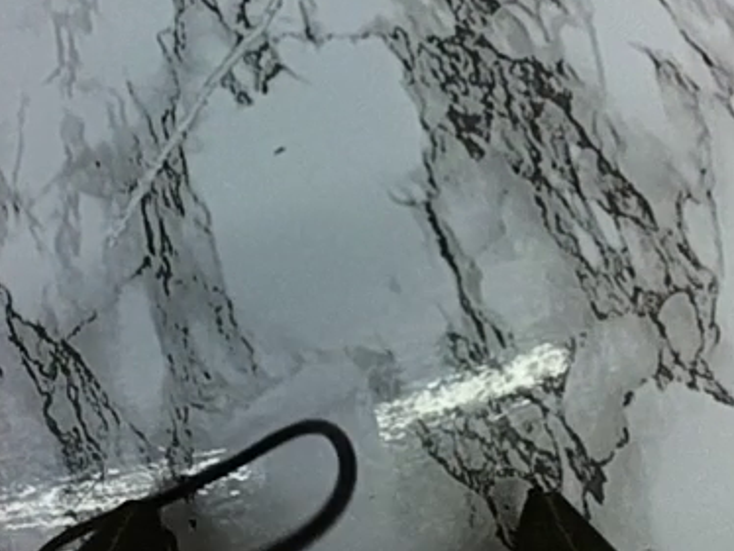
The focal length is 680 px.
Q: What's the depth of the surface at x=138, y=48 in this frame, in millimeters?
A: 116 mm
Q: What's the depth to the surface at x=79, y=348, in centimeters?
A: 10.7 cm
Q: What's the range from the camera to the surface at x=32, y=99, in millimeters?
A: 113 mm
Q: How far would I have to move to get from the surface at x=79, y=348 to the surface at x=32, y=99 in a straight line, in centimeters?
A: 4.8 cm
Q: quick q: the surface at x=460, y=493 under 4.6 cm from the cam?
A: nope
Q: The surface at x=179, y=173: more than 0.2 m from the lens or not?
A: nope
